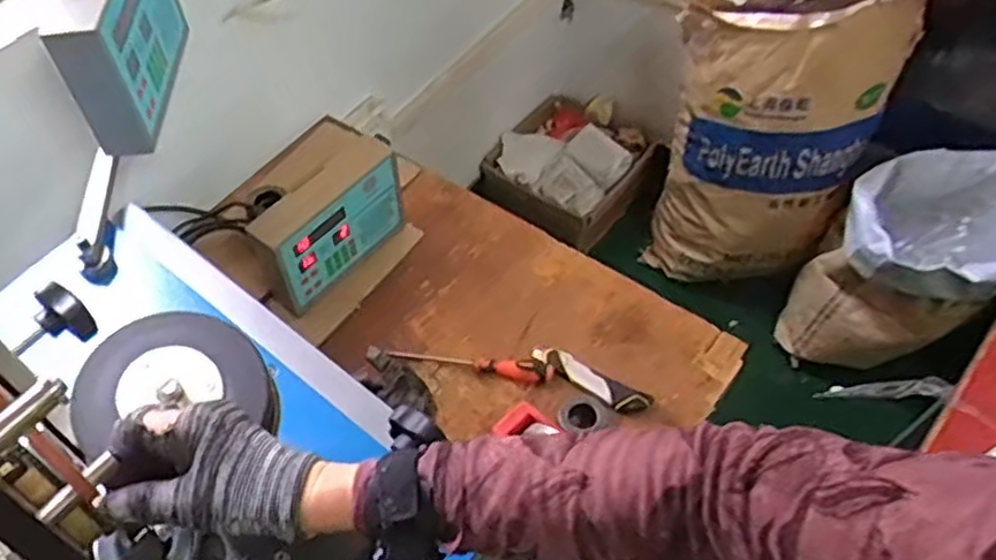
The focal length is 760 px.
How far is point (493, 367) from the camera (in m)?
1.01
